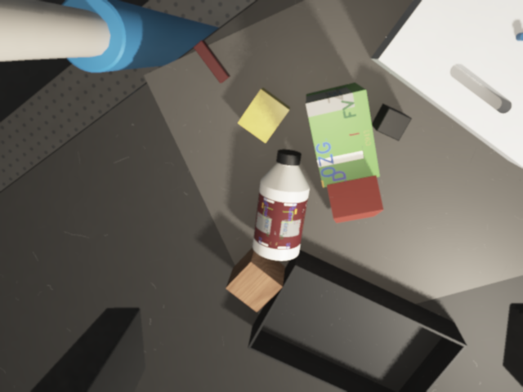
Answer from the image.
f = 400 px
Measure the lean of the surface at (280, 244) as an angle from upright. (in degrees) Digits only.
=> 79
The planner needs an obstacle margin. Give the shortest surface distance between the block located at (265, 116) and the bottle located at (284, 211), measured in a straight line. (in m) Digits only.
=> 0.018
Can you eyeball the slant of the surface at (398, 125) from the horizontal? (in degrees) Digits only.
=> 0
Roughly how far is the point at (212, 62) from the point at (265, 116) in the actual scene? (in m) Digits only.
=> 0.091
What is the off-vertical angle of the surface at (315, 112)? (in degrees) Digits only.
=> 90
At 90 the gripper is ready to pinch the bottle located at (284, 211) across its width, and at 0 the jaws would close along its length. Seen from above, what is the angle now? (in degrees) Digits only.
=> 82
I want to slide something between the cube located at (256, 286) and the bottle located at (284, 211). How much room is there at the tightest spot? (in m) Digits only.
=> 0.013
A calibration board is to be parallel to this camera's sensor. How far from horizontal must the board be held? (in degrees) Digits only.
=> 21
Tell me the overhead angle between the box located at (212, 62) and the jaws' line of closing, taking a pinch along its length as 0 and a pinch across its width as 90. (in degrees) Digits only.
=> 54
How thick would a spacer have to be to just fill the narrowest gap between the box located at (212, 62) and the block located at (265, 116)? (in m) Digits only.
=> 0.041
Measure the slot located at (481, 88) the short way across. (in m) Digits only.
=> 0.015
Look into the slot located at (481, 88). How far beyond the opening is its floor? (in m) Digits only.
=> 0.025
